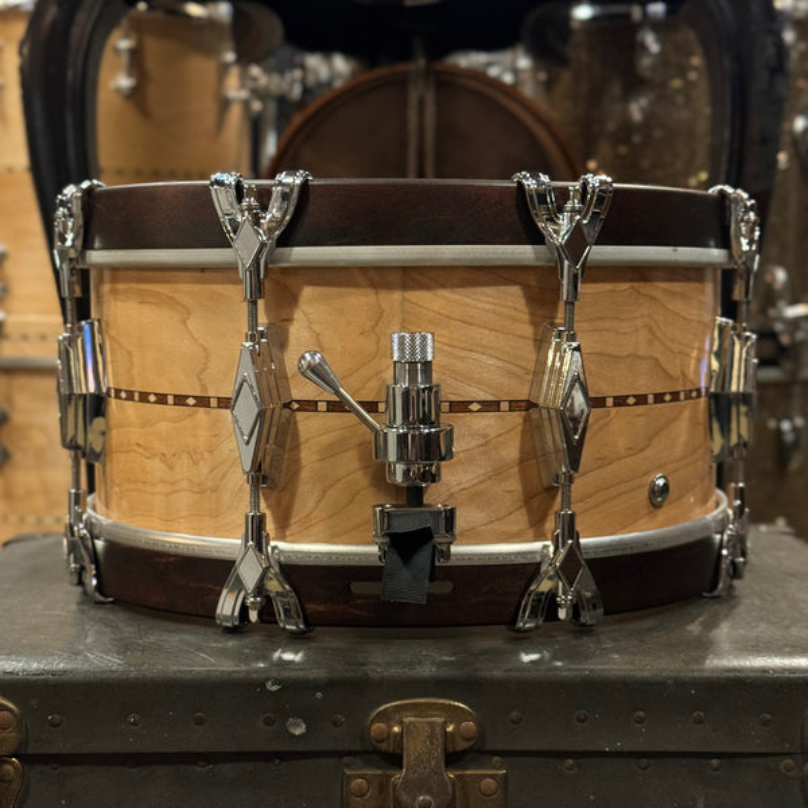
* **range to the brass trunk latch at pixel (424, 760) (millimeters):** 822
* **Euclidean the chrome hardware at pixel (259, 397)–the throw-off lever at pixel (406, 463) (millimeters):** 81
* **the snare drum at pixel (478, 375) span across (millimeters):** 311
